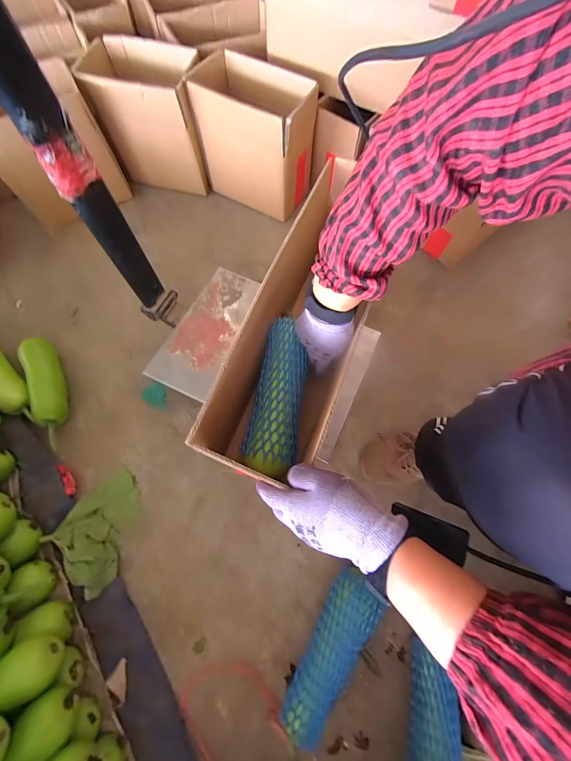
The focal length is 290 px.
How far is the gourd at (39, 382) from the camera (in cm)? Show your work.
Edge pixels: (35, 337), (54, 426)
True size ≈ 19.4 cm
Apparent size = √((54 - 35)² + (426 - 337)²) = 91 px
Distance = focal length × true size / apparent size = 290 × 19.4 / 91 = 61.8 cm
